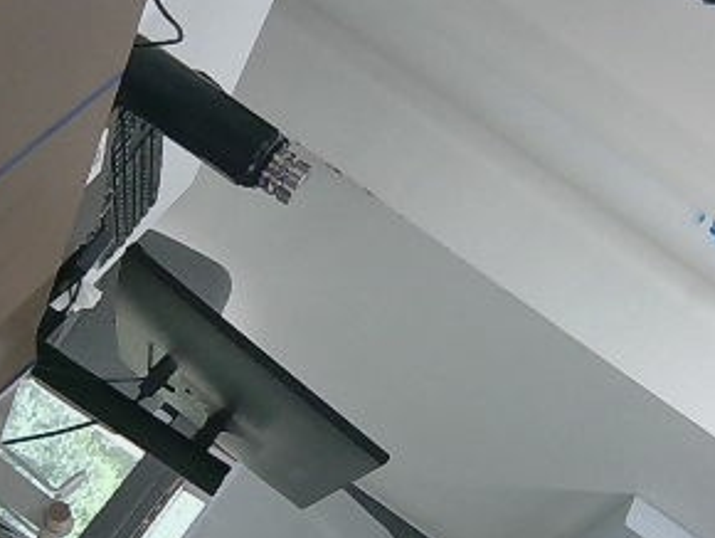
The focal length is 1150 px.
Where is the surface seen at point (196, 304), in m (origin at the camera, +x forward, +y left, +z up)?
(1.060, 0.150, -0.033)

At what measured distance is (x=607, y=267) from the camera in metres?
2.635

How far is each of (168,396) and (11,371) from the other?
313 mm

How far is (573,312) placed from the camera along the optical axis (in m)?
2.527

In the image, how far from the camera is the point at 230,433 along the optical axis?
1.321m

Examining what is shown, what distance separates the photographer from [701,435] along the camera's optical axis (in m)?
2.502

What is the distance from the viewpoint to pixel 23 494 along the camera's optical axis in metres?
0.660

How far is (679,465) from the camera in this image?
8.470 ft

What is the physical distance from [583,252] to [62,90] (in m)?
2.018

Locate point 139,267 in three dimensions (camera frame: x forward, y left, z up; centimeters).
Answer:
(107.4, 20.6, 0.1)

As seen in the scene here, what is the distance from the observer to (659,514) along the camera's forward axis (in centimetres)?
269.1

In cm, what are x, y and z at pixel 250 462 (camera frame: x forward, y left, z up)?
(142.9, 13.5, -24.4)

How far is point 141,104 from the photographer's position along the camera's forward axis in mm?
1140

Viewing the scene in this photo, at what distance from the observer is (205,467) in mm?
1268
